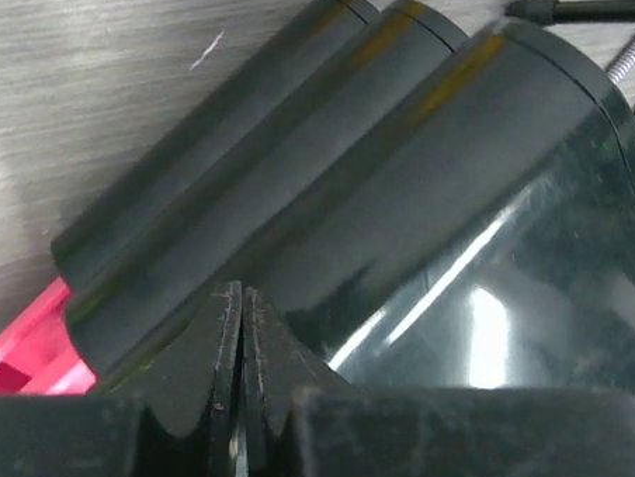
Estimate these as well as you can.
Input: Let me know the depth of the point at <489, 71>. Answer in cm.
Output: 19.3 cm from the camera.
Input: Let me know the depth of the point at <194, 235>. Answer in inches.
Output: About 9.2 in.
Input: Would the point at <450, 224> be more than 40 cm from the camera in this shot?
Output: no
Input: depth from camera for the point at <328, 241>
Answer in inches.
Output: I'd say 7.3 in.
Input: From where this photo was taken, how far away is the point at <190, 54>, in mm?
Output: Depth: 303 mm.
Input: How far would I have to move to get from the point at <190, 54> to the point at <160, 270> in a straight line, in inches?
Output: They're about 5.0 in apart.
